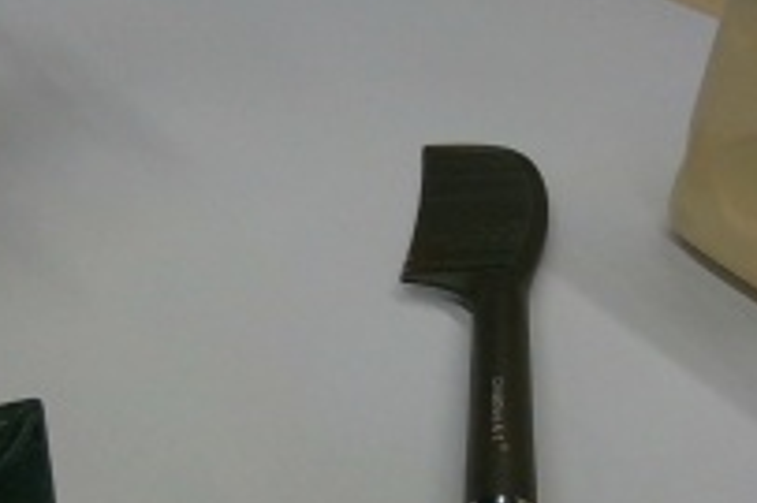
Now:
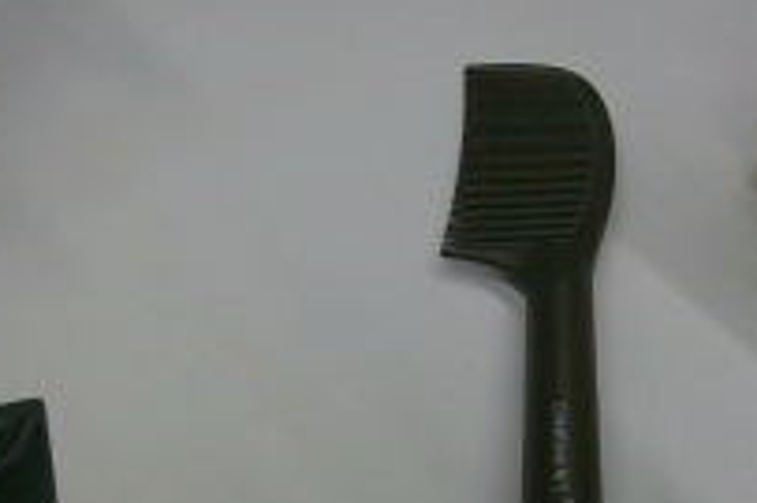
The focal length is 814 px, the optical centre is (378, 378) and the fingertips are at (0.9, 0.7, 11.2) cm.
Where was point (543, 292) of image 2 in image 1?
[486, 302]
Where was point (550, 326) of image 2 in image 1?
[490, 323]
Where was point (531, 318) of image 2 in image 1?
[476, 327]
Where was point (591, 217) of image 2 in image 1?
[526, 251]
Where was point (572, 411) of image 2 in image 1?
[508, 382]
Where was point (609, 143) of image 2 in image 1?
[543, 201]
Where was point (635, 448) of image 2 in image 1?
[568, 431]
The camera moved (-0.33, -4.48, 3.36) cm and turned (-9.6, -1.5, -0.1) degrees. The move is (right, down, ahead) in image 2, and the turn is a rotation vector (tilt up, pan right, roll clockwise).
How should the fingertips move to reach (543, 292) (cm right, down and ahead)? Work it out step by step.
Same point in image 1: (486, 302)
Lens distortion: small
With the camera's turn undone = (486, 302) rotated by (9.6, 1.5, 0.1) degrees = (512, 161)
Parallax in y = 161 - 292 = -131 px
Pixels from centre = 161 - 378 = -217 px
Depth = (focal length · move down - pixels from centre · move ahead) / parallax = (814 · (-4.48) - (-217) · 3.36) / (-131) = (-3646.72 - (-729.12)) / (-131) = -2917.6 / (-131) = 22.3 cm
Right of the camera = (x - centre x) · depth / focal length = (543 - 378) · 22.3 / 814 = 4.5 cm
Down from the camera = (y - centre y) · depth / focal length = (292 - 378) · 22.3 / 814 = -2.4 cm
Offset = (right, down, depth) - fingertips = (4.5, -2.4, 22.3) - (0.9, 0.7, 11.2) = (3.6, -3.1, 11.1) cm
If I closed now, would that point be between the fingertips? no
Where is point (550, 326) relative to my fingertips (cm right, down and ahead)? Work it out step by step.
Same point in image 1: (490, 323)
Lens distortion: small
With the camera's turn undone = (490, 323) rotated by (9.6, 1.5, 0.1) degrees = (515, 183)
Parallax in y = 183 - 326 = -143 px
Pixels from centre = 183 - 378 = -195 px
Depth = (focal length · move down - pixels from centre · move ahead) / parallax = (814 · (-4.48) - (-195) · 3.36) / (-143) = (-3646.72 - (-655.2)) / (-143) = -2991.52 / (-143) = 20.9 cm
Right of the camera = (x - centre x) · depth / focal length = (550 - 378) · 20.9 / 814 = 4.4 cm
Down from the camera = (y - centre y) · depth / focal length = (326 - 378) · 20.9 / 814 = -1.3 cm
Offset = (right, down, depth) - fingertips = (4.4, -1.3, 20.9) - (0.9, 0.7, 11.2) = (3.5, -2.0, 9.7) cm
If I closed now, would that point be between the fingertips? no
